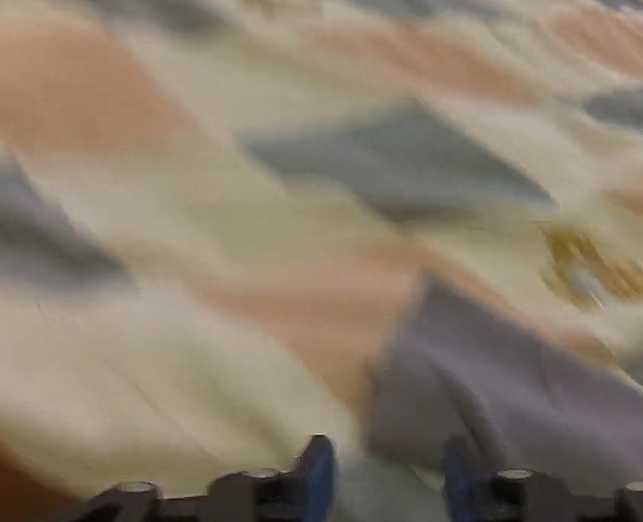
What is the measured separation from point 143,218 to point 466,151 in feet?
0.64

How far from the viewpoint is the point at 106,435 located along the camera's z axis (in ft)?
0.60

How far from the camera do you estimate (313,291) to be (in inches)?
9.99

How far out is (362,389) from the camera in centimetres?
21.6

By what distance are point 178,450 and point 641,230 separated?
28.7cm

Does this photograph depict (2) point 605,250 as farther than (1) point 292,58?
No

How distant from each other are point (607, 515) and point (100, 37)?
405 millimetres

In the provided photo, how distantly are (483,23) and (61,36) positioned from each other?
1.138ft

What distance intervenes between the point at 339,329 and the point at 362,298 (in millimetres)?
22

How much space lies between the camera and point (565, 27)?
0.49 meters

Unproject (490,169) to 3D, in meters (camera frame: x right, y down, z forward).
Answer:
(0.101, -0.057, 0.335)

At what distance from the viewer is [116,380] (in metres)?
0.20

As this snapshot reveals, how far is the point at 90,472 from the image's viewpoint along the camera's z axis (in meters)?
0.17

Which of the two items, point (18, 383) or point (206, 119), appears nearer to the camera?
point (18, 383)

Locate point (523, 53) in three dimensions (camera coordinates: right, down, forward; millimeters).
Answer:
(164, -178, 442)

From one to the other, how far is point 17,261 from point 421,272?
0.19m

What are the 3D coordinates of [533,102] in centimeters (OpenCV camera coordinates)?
(15.2, -11.9, 39.1)

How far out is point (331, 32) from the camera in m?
0.43

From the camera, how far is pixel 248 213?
290mm

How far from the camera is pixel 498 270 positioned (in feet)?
0.92

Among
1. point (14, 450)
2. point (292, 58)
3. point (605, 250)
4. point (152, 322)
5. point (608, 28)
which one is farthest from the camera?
point (608, 28)

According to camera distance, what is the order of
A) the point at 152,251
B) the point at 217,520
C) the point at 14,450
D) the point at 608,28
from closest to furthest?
the point at 217,520 < the point at 14,450 < the point at 152,251 < the point at 608,28

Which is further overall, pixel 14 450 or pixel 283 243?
pixel 283 243
